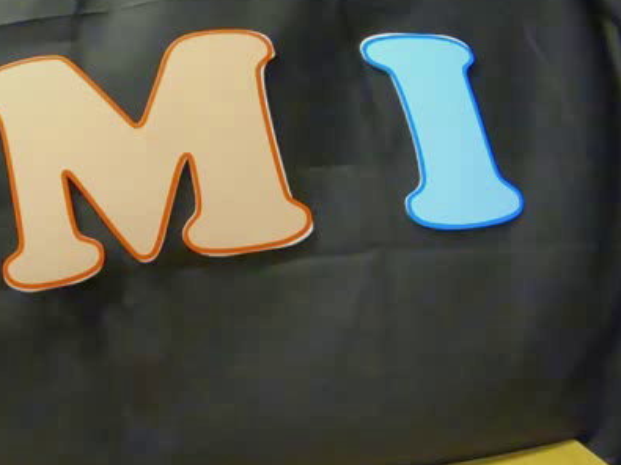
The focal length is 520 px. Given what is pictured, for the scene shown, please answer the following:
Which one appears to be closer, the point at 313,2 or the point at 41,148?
the point at 41,148

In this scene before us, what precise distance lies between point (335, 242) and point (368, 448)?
290mm

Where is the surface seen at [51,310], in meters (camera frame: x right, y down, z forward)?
(-0.295, 0.095, 0.515)

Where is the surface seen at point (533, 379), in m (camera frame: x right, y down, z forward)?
(0.327, 0.199, 0.640)

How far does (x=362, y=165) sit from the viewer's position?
637mm

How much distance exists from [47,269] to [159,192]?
0.164m

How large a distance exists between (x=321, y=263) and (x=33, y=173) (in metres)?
0.355

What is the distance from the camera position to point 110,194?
0.543 metres

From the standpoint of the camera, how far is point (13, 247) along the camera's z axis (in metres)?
0.506

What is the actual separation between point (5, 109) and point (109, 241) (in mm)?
227

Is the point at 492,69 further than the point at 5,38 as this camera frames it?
Yes

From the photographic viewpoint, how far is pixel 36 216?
1.687 feet

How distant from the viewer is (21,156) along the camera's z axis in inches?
20.18

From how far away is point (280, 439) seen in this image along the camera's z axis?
56.3 cm

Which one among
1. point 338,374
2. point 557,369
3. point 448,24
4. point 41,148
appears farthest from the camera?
point 448,24

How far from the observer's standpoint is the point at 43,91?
0.528 m

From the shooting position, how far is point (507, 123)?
2.290ft

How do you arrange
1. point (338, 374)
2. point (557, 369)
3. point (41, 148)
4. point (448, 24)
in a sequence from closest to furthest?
point (41, 148)
point (338, 374)
point (557, 369)
point (448, 24)

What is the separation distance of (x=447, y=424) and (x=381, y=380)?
121mm

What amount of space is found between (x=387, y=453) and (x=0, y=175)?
613mm

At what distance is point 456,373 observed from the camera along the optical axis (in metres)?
0.615

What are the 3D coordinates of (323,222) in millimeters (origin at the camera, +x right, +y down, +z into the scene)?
(16, -14, 613)
